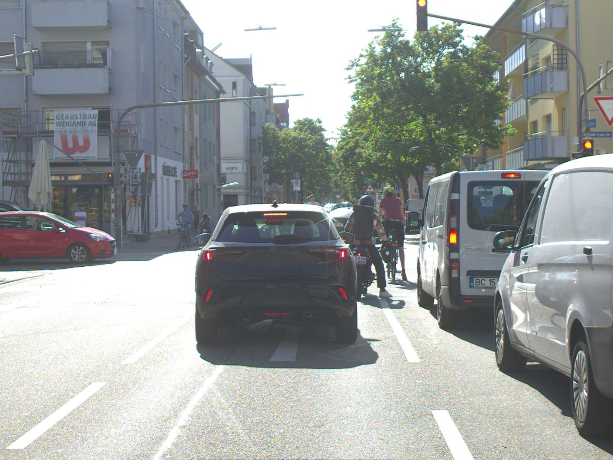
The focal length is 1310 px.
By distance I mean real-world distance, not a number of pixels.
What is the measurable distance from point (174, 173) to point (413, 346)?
50897mm

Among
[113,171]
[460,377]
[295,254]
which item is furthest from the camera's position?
[113,171]

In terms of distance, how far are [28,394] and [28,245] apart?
26.2m

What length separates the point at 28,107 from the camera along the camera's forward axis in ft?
177

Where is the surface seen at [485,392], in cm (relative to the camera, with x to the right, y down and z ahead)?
(146, 132, 1072)

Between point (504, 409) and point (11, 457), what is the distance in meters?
3.75

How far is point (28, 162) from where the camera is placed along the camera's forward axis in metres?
56.5

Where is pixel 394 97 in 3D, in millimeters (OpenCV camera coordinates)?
(4305, -6415, 64204)

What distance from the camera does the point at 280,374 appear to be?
11.7m

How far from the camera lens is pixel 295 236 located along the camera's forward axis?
13.9 m

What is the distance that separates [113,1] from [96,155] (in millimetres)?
6556

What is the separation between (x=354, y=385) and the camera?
11147mm

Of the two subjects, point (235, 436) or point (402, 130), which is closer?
point (235, 436)

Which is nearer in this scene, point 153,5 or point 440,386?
point 440,386

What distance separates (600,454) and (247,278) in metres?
6.39

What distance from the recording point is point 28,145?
56505 millimetres

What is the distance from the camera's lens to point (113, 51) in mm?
61642

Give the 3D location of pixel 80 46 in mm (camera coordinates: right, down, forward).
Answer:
(-9779, -7867, 56674)

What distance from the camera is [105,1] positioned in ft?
181

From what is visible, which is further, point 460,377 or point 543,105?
point 543,105

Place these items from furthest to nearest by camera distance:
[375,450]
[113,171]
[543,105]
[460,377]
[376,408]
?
[543,105] > [113,171] > [460,377] > [376,408] > [375,450]

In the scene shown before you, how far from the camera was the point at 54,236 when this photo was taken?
119ft

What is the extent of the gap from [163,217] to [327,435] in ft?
173
